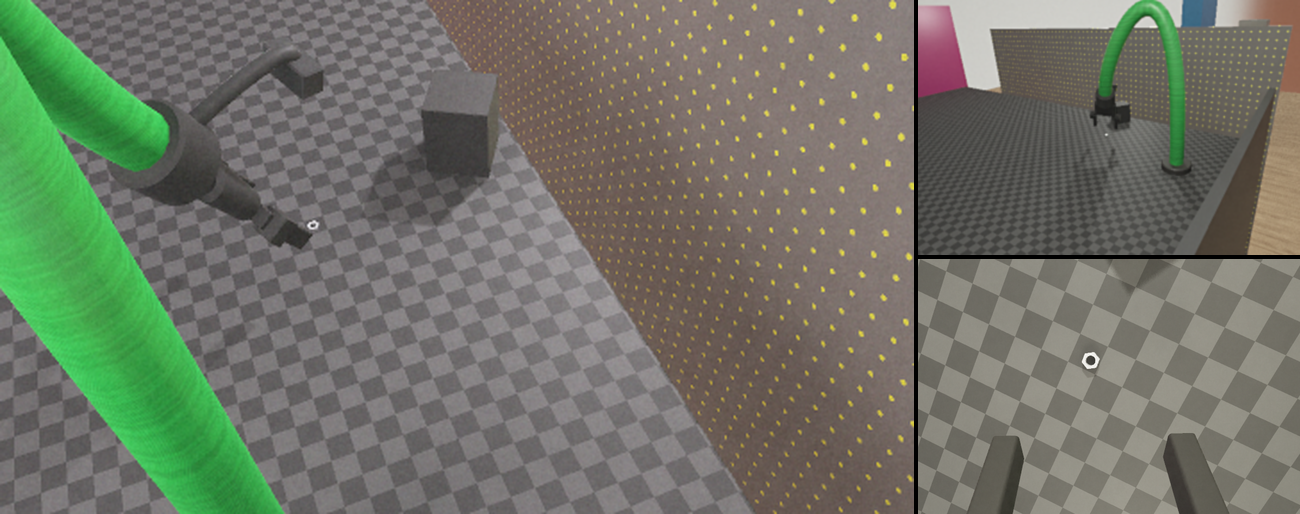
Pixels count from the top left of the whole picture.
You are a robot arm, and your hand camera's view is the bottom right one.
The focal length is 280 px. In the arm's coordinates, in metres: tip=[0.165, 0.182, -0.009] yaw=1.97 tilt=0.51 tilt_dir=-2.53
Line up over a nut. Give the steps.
Nut: at (1086, 363)
Going straight down, the gripper lands at: (1100, 416)
Error right in the picture ~ -0.008 m
Error up in the picture ~ 0.035 m
Picture right, in the arm's axes = (cos(yaw), sin(yaw)) = (cos(1.97), sin(1.97)) = (-0.389, 0.921)
Picture up, in the arm's axes = (-sin(yaw), cos(yaw)) = (-0.921, -0.389)
Move = error right * picture right + error up * picture up = -0.008 * (-0.389, 0.921) + 0.035 * (-0.921, -0.389) = (-0.029, -0.021) m
Target = tip + move = (0.165, 0.182) + (-0.029, -0.021) = (0.136, 0.161) m
Distance to move = sqrt((-0.029)**2 + (-0.021)**2) = 0.036 m
Lined up before the move (within 0.02 m)? 0.036 >= 0.02, so no
